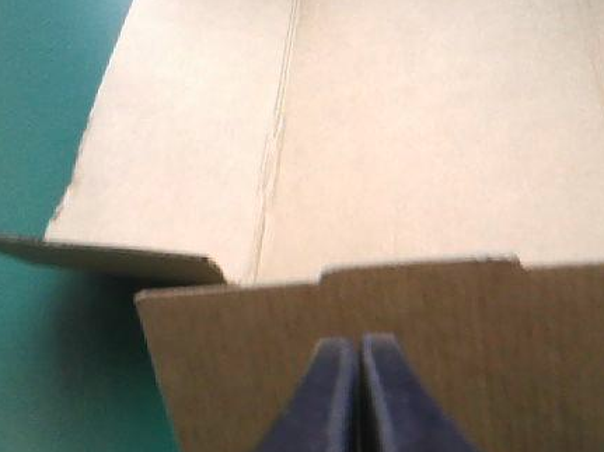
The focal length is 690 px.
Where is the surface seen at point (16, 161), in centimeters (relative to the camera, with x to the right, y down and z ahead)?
(-16.9, -3.9, 42.7)

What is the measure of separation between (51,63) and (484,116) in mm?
307

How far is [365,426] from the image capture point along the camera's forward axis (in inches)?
3.91

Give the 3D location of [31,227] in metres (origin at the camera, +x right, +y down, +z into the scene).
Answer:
(-0.145, 0.000, 0.386)

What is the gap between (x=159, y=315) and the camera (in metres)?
0.225

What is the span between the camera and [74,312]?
1.122ft

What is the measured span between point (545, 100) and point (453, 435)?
302 mm

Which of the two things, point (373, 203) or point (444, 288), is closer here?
point (444, 288)

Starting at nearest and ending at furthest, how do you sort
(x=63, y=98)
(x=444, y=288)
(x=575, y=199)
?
(x=444, y=288) → (x=575, y=199) → (x=63, y=98)

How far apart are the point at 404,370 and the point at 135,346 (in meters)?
0.241

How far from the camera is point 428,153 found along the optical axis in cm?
34.6

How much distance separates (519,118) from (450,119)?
35mm

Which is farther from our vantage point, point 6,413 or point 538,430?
point 6,413

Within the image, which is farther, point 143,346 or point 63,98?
point 63,98

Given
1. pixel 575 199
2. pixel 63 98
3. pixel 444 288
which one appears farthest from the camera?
pixel 63 98

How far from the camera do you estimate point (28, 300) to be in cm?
35.3

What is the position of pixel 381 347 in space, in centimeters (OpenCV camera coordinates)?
(1.3, 1.9, 11.0)

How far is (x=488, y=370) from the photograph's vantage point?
21.5 centimetres

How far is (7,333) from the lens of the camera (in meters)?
0.341

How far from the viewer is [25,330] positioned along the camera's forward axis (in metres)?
0.340

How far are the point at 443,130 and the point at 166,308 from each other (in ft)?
0.622

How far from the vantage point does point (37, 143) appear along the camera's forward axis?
0.435 m

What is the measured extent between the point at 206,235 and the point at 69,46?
251 mm
